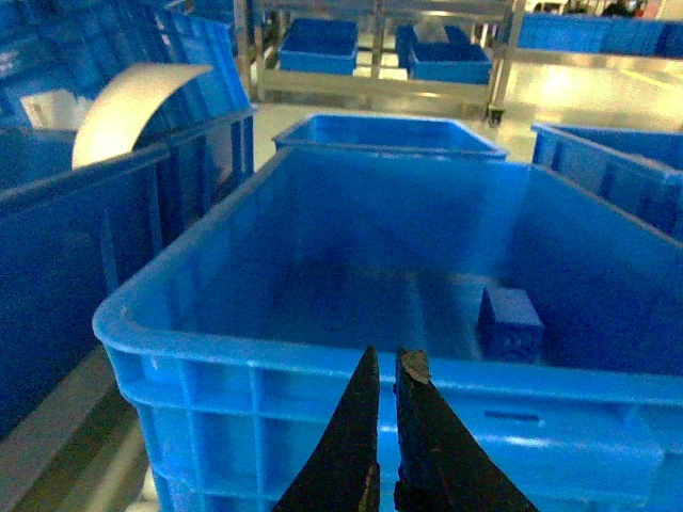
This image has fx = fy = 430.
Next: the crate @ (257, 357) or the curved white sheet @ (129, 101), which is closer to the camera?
The crate.
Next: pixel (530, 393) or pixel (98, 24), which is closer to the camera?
Pixel (530, 393).
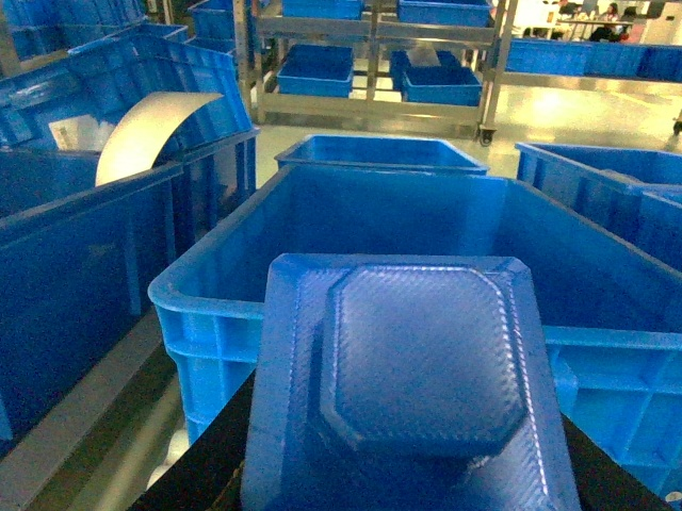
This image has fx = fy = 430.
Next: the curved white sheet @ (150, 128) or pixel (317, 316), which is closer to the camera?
Pixel (317, 316).
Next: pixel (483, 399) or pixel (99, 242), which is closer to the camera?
Pixel (483, 399).
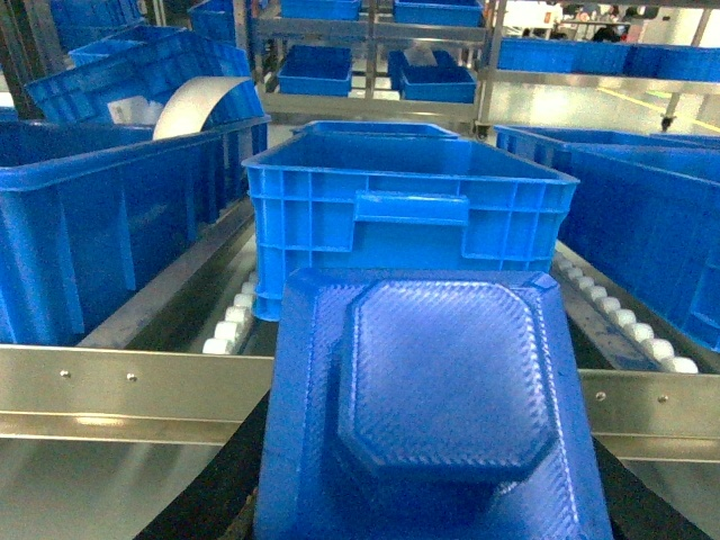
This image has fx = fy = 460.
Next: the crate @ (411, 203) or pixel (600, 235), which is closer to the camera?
The crate @ (411, 203).
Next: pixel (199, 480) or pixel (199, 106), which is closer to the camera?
Pixel (199, 480).
